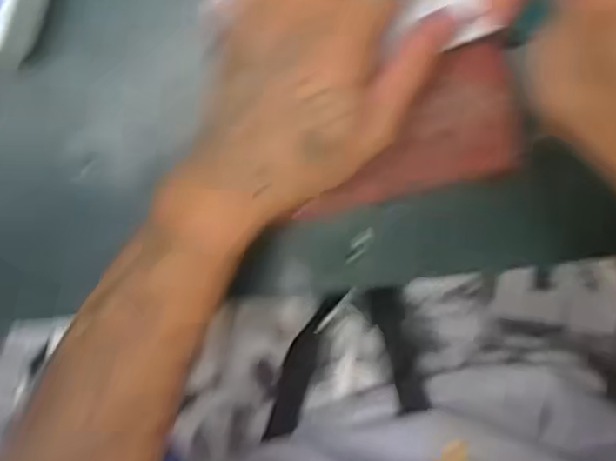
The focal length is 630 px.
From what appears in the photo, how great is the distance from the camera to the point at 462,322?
54.8 centimetres

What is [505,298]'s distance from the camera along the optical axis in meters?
0.542

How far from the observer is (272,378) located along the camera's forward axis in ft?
1.774

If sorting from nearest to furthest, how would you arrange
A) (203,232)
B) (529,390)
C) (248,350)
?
(203,232) → (529,390) → (248,350)

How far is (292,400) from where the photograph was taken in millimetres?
521

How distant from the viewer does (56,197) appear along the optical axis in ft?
1.428

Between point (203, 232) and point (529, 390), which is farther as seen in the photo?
point (529, 390)

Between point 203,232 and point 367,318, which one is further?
point 367,318

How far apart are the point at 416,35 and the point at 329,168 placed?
0.237 feet

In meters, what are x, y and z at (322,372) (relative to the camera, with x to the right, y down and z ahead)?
(0.011, 0.109, 0.528)

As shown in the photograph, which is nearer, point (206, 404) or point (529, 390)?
point (529, 390)

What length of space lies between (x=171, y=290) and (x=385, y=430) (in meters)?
0.241

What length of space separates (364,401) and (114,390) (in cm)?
23.7

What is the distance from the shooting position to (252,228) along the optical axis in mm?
298

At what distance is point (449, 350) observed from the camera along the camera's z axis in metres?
0.530

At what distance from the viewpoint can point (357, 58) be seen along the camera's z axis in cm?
26.6

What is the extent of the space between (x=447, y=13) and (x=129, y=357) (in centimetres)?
22.3

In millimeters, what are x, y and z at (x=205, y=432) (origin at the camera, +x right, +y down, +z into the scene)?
(-87, 166, 566)

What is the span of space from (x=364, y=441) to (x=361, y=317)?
10.2cm

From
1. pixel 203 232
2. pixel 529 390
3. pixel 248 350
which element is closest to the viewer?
pixel 203 232

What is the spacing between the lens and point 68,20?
0.360m

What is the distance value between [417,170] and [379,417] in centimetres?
22.6

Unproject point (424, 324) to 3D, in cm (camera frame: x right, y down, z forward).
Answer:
(9.5, 7.3, 53.6)
